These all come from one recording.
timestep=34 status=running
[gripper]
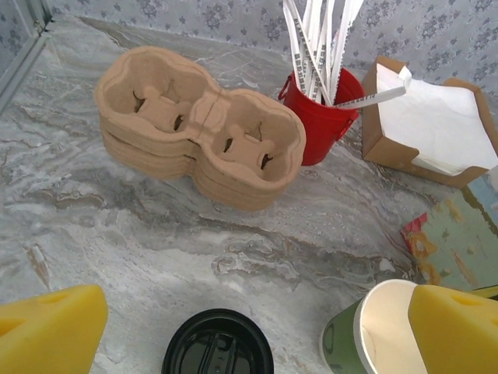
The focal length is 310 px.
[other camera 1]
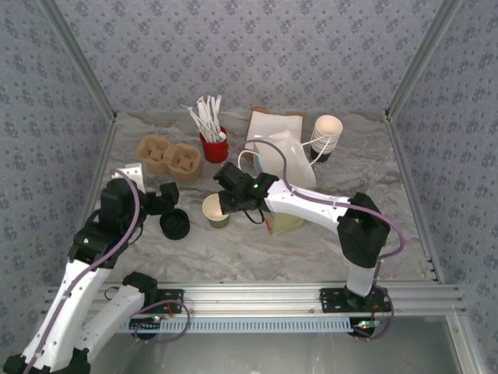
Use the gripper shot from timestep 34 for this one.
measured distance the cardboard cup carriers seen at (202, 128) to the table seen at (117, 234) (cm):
16.2
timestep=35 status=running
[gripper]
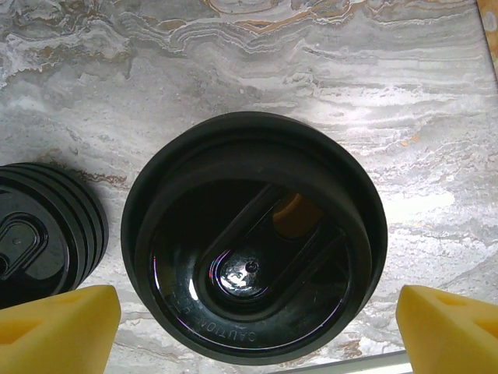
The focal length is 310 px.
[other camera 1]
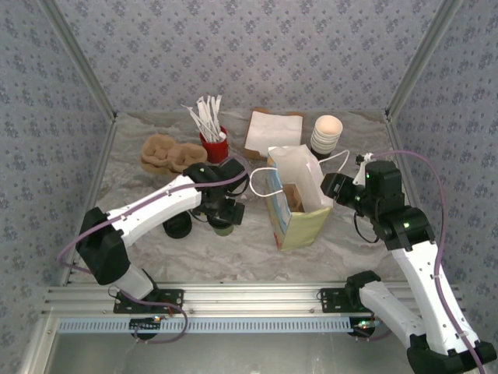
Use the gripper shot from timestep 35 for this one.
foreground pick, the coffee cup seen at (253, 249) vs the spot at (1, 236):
coffee cup seen at (253, 249)
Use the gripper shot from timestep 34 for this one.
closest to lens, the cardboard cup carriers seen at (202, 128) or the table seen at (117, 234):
cardboard cup carriers
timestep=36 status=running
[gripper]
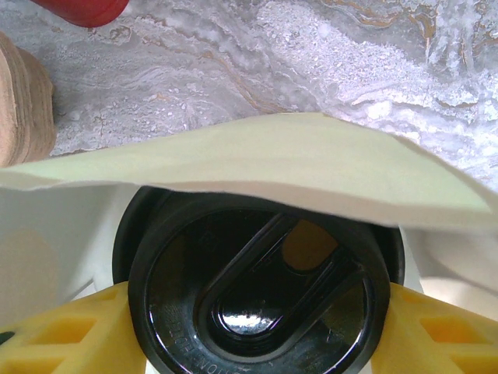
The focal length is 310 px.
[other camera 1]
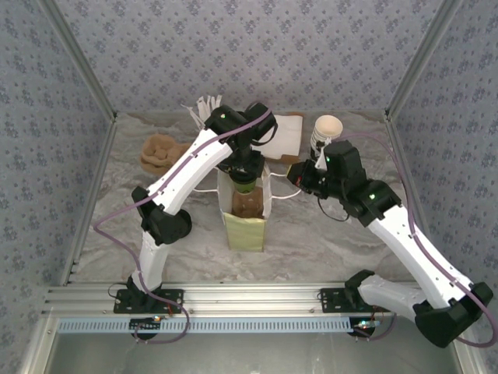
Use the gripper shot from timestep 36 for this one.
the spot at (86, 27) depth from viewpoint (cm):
29.2
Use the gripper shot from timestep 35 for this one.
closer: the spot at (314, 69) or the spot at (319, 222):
spot at (319, 222)
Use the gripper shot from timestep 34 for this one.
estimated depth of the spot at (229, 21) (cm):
56.7
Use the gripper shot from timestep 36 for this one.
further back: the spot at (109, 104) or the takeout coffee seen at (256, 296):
spot at (109, 104)
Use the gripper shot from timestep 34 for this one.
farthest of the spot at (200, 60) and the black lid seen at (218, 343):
spot at (200, 60)
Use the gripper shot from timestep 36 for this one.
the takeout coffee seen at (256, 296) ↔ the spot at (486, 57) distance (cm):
33.5
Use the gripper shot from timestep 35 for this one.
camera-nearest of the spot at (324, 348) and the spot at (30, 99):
spot at (30, 99)
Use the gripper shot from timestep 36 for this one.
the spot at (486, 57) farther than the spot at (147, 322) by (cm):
20.5
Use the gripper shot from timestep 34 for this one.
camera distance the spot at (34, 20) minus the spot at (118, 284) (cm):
20.9
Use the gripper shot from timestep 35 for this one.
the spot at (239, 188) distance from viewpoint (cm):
9.5
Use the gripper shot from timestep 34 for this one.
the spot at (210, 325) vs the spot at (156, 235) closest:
spot at (210, 325)
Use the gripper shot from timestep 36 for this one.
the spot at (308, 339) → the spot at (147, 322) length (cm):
4.4
